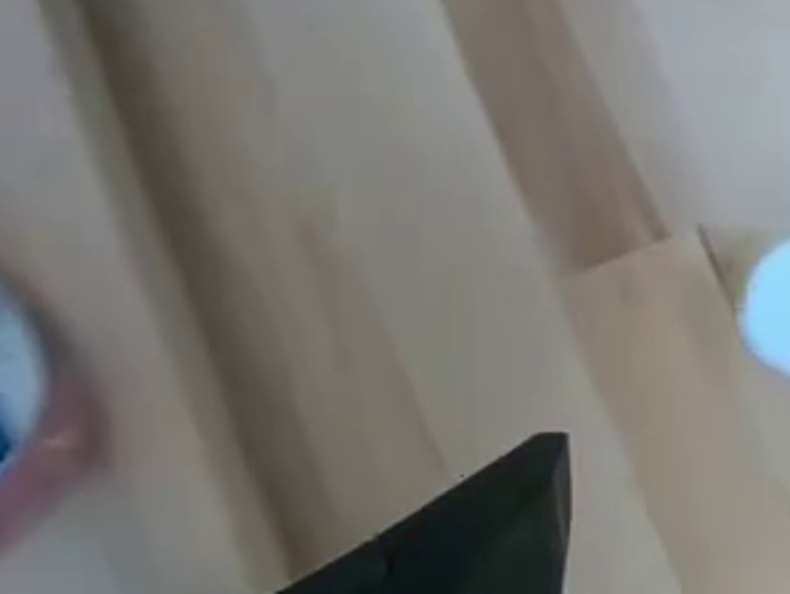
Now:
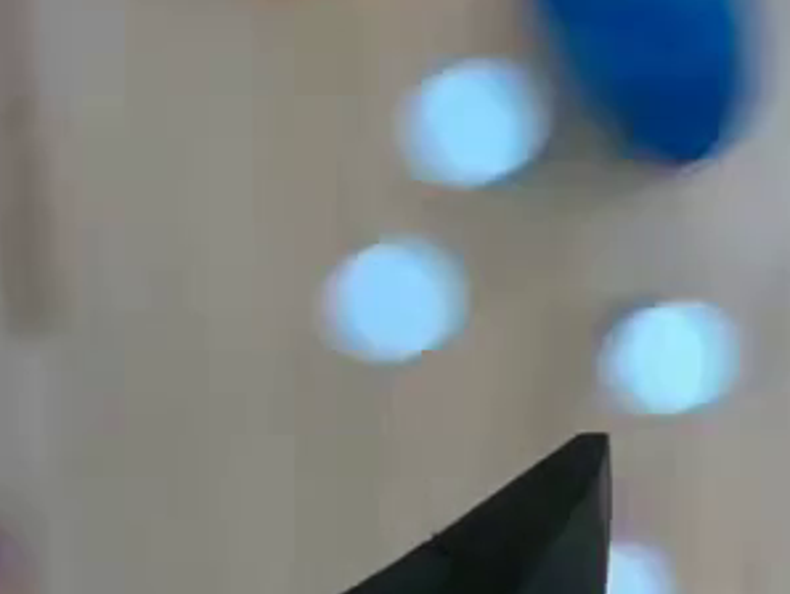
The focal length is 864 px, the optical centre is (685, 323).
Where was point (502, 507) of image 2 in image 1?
on the gripper
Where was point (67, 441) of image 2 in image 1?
out of view
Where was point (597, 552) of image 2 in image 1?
on the gripper
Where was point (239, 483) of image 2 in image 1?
out of view
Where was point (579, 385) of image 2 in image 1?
out of view
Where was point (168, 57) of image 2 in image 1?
out of view
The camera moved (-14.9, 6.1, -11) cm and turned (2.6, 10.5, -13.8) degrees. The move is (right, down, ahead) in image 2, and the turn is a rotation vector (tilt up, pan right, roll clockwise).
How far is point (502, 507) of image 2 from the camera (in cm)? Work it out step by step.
Match in image 1: it moves with the camera, so can't triangulate
Depth by eye ≈ 8.2 cm
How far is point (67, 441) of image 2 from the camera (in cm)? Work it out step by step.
Match in image 1: out of view, so can't triangulate
Depth by eye ≈ 27.8 cm
